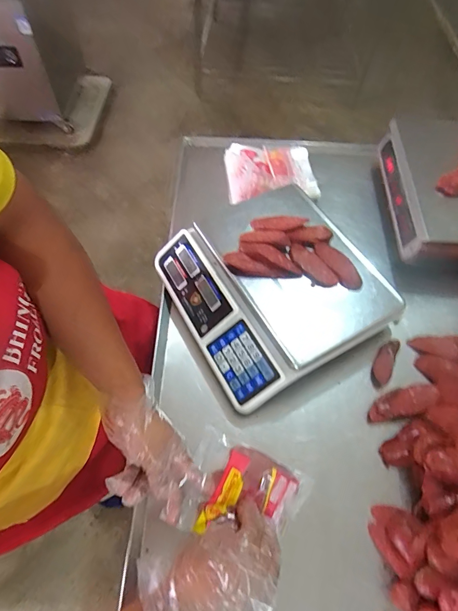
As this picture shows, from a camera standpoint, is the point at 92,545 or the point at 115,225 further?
the point at 115,225

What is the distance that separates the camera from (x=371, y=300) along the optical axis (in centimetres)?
60.0

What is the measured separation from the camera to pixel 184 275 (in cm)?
65.2

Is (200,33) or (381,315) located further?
(200,33)

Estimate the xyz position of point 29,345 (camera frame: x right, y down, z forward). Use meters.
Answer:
(-0.207, 0.041, 0.385)

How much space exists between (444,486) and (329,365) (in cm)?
23.3

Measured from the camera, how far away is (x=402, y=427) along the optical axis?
594 mm

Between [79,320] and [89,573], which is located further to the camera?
[89,573]

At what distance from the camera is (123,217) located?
179.4 cm

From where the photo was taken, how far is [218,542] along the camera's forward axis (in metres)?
0.458

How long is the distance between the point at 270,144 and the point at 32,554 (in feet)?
4.576

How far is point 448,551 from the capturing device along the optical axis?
1.455 ft

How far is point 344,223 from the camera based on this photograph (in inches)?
32.20

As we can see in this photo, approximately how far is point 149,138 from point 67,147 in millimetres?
434

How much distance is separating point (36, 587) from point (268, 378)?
3.693ft

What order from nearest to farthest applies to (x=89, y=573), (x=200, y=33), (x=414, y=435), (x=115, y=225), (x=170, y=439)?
(x=170, y=439)
(x=414, y=435)
(x=89, y=573)
(x=115, y=225)
(x=200, y=33)

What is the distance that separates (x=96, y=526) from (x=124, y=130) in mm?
1906

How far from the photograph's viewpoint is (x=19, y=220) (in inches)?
15.43

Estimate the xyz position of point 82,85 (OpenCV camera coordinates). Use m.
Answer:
(-0.878, -1.316, 2.173)

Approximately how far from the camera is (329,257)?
619 mm

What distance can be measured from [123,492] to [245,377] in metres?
0.228

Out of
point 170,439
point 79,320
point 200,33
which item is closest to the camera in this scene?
point 79,320

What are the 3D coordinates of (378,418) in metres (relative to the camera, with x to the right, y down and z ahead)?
(0.238, 0.179, 0.595)
